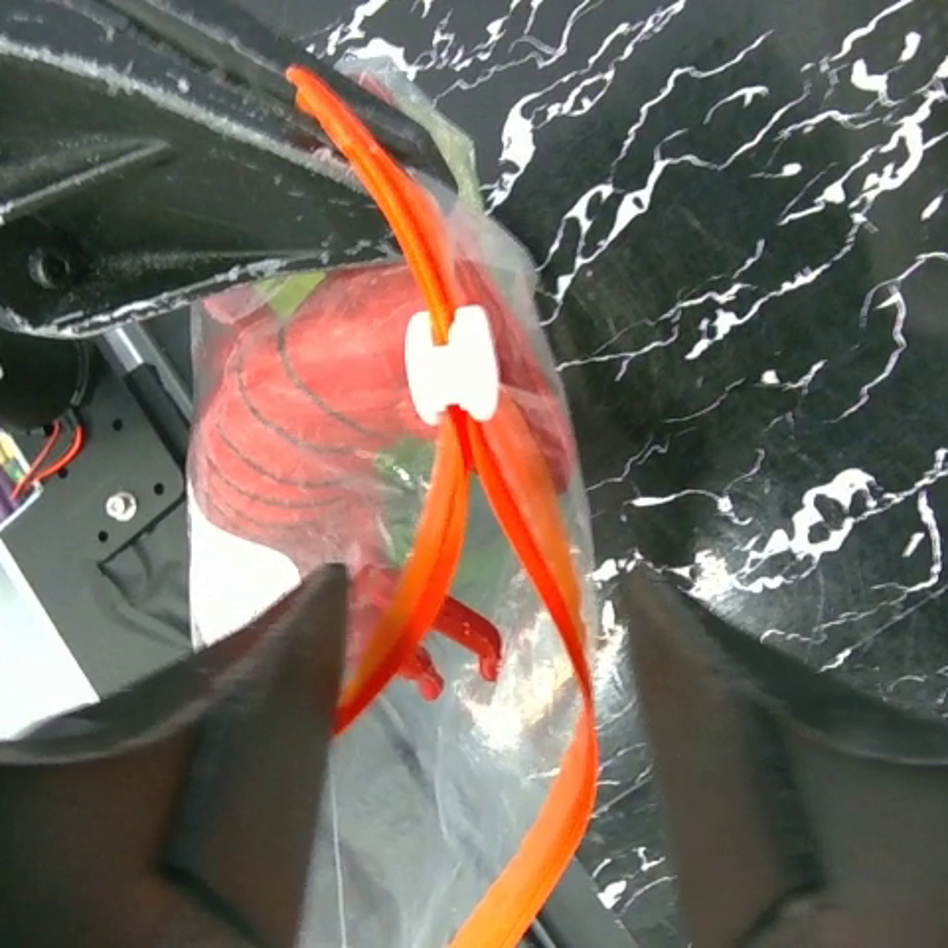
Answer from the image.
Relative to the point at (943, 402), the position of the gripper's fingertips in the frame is lower.
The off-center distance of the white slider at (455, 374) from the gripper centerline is 0.4 cm to the left.
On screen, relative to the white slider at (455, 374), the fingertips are lower.
